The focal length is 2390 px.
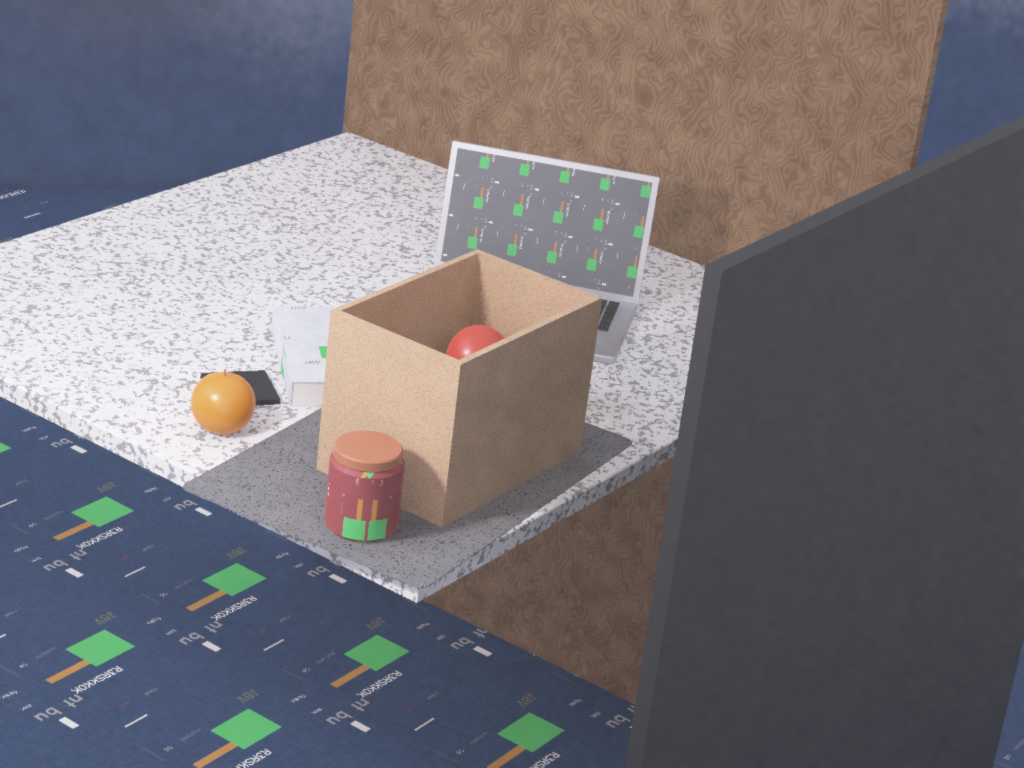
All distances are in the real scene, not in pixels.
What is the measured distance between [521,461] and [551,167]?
0.681m

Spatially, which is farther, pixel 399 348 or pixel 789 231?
pixel 399 348

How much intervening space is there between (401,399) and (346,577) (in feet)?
5.092

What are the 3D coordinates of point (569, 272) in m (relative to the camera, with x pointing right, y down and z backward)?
(0.086, -0.167, -3.580)

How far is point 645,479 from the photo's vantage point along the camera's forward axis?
396.3 centimetres

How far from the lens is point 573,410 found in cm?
308.5

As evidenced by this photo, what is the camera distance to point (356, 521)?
283.9 cm

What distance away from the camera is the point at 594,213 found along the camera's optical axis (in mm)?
3556

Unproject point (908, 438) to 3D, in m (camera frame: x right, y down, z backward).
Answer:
(0.491, 0.067, -2.963)

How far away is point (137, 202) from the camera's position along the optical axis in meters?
3.740

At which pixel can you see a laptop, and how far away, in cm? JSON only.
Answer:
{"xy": [554, 225], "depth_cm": 357.0}

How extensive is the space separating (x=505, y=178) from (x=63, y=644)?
3.892 feet

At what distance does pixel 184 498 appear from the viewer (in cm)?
459.4

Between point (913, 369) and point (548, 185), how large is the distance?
83.7cm

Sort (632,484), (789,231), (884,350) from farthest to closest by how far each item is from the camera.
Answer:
(632,484) > (884,350) > (789,231)

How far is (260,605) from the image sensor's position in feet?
14.022

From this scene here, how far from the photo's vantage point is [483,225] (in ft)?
11.773

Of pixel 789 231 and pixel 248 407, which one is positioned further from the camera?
pixel 248 407
